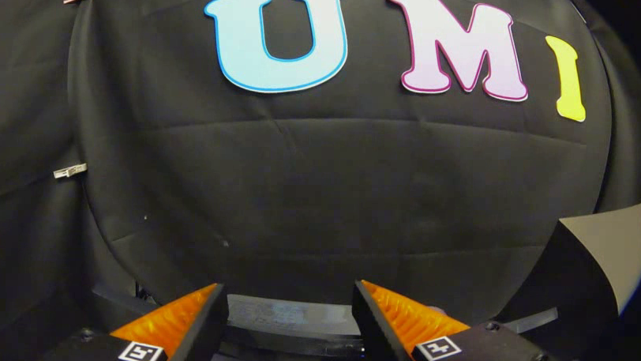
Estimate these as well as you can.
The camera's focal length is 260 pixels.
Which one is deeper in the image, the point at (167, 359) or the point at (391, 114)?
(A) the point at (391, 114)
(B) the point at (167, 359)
A
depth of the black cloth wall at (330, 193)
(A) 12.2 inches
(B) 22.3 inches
B
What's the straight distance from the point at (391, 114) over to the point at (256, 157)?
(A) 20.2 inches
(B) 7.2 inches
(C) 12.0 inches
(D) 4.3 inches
C
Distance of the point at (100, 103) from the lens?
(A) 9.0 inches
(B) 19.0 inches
B
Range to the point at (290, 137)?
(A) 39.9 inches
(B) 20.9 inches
B
